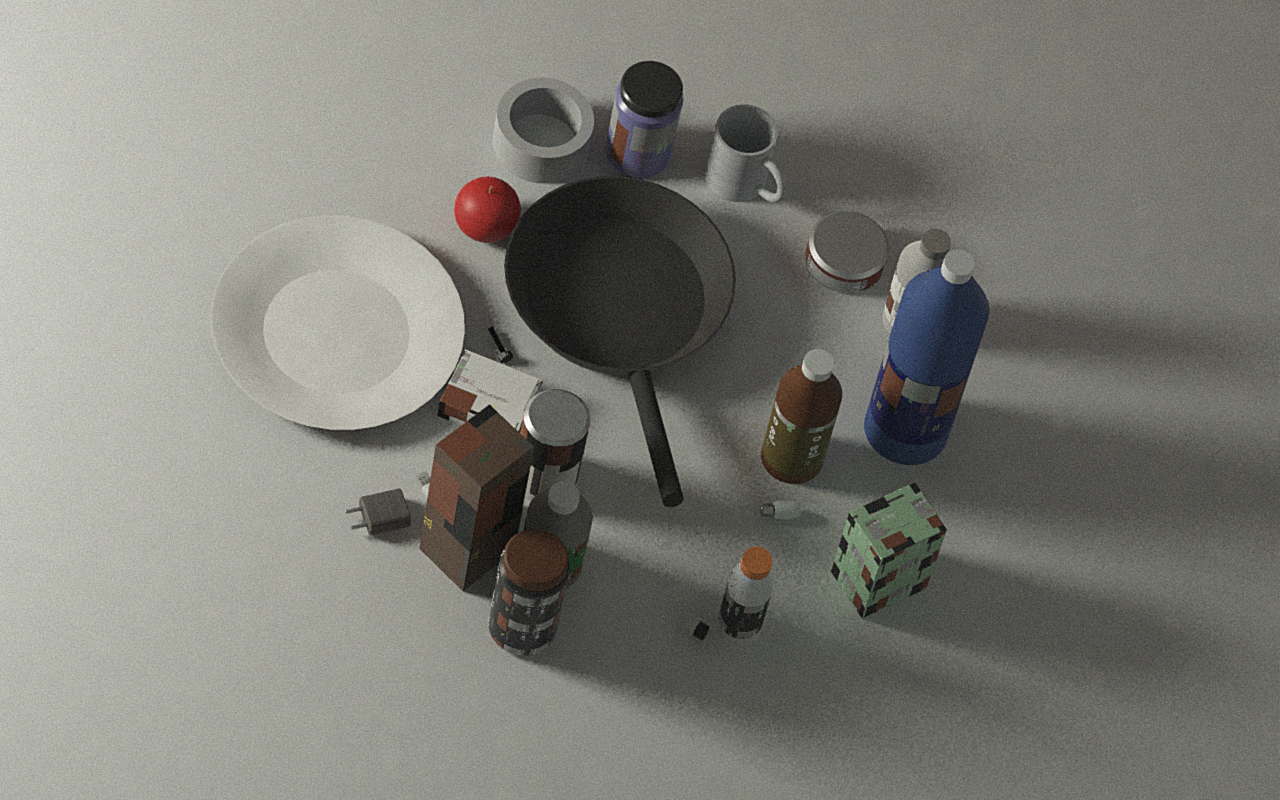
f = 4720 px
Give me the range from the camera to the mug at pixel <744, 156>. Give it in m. 4.90 meters
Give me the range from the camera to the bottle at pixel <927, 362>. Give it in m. 4.66 meters
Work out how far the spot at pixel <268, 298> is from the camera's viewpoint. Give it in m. 4.83 meters
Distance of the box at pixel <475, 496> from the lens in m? 4.53 meters
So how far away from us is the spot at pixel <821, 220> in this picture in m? 4.93 meters
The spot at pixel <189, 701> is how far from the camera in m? 4.58 meters
